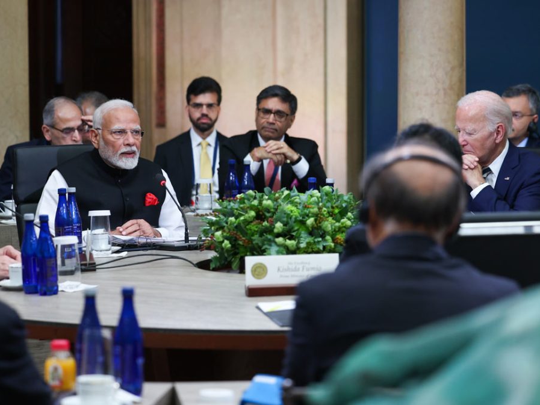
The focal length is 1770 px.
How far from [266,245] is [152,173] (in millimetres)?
3713

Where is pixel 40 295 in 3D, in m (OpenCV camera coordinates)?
(-0.77, 0.31, 5.91)

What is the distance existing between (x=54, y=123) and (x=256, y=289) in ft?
21.5

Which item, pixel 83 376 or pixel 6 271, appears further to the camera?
pixel 6 271

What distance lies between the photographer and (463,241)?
4.40m

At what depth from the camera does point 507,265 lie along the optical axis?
4379mm

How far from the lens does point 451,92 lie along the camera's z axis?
42.0ft

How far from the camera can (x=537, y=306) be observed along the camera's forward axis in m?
1.35

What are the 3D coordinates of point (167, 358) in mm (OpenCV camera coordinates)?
(-353, 538, 6109)

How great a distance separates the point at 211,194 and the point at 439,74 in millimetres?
2748

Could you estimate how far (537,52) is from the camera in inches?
592

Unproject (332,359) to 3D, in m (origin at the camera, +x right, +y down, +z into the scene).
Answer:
(0.11, 0.28, 3.13)

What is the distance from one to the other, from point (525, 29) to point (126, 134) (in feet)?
21.0

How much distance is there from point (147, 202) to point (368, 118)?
658cm

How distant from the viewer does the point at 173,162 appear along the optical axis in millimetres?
12765

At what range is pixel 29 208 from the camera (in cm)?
920

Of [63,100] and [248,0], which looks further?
[248,0]

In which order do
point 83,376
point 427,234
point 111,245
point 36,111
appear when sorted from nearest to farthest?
point 427,234 → point 83,376 → point 111,245 → point 36,111

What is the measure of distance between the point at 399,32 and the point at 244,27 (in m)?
3.18

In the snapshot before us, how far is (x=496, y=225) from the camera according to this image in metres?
4.35

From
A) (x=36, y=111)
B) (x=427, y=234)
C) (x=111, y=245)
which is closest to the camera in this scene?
(x=427, y=234)

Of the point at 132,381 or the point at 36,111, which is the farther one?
the point at 36,111

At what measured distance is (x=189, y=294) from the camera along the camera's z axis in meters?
5.89
